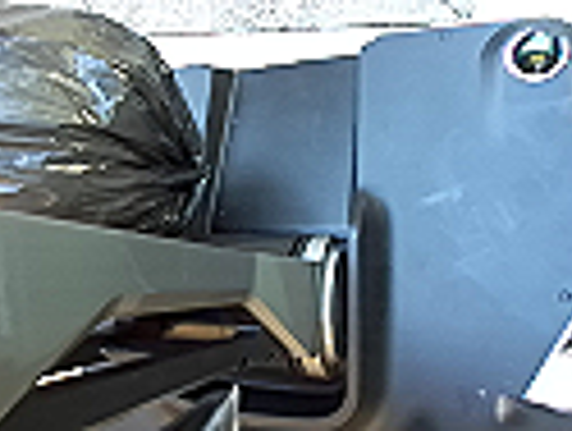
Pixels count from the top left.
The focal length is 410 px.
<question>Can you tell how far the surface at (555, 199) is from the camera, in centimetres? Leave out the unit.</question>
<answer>36.5</answer>
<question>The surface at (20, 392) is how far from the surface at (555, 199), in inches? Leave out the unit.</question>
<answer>16.1</answer>
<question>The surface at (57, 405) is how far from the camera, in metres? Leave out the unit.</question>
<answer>0.146</answer>
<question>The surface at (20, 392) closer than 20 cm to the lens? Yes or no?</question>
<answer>yes</answer>
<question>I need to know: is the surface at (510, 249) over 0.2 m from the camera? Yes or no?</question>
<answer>yes</answer>
